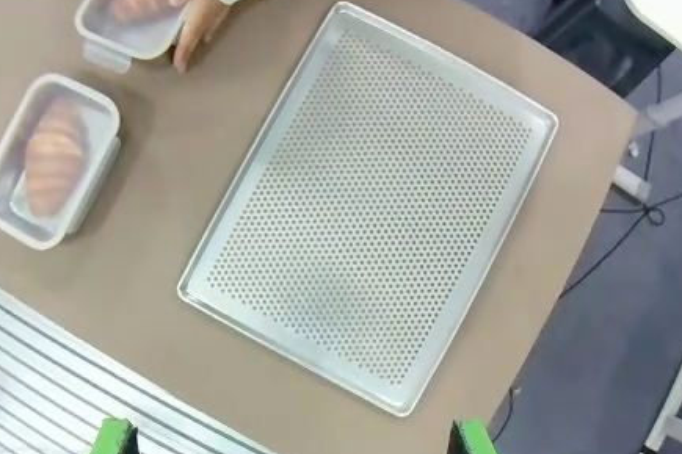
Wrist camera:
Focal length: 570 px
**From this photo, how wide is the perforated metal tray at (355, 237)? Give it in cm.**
30.7 centimetres

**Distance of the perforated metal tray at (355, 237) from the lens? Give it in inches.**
25.4 inches

